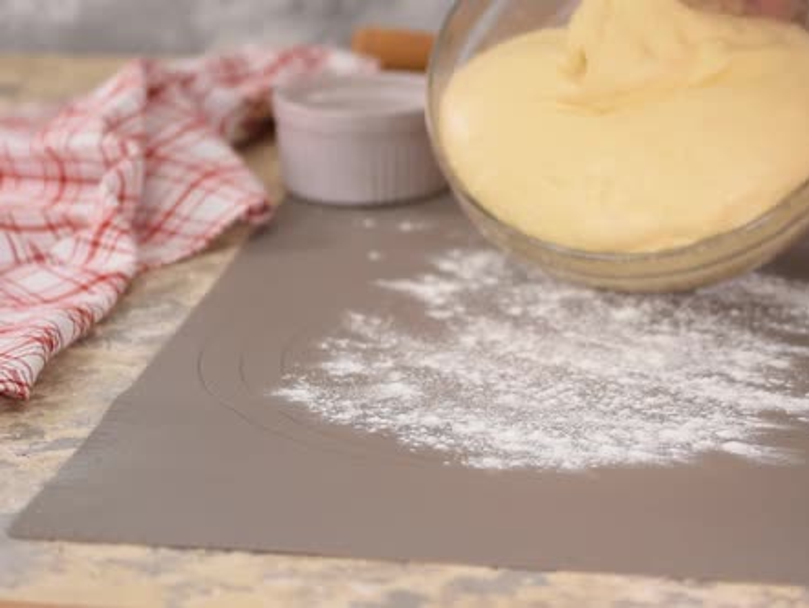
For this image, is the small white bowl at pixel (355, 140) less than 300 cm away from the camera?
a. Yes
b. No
a
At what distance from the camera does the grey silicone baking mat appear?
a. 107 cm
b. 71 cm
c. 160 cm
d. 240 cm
a
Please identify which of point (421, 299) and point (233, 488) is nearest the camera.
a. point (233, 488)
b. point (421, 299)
a
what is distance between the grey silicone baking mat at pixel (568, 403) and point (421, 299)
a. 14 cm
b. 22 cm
a
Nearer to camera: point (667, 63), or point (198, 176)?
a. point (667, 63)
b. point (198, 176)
a
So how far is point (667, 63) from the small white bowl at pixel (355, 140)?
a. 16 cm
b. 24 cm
b
